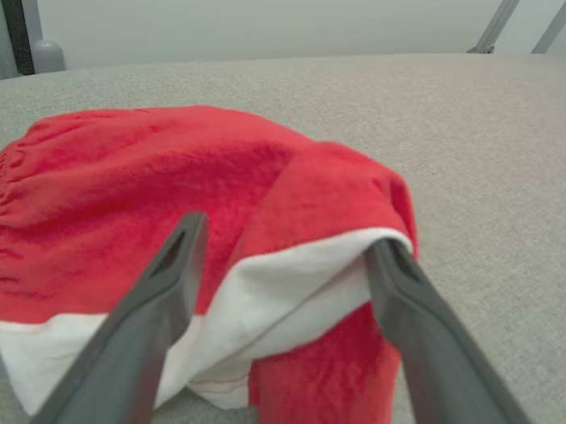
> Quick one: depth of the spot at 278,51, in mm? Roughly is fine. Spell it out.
Seven hundred forty-two millimetres.
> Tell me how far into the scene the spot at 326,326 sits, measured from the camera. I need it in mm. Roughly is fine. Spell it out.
One hundred sixteen millimetres.
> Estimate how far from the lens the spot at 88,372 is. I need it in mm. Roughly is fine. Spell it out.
Sixty-three millimetres.
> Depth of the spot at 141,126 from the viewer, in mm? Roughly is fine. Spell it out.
One hundred fifty-seven millimetres.
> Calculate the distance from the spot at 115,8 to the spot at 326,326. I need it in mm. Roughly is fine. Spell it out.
Six hundred two millimetres.
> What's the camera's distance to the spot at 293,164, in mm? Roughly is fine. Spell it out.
One hundred twenty-one millimetres.
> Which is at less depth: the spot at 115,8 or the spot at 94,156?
The spot at 94,156.
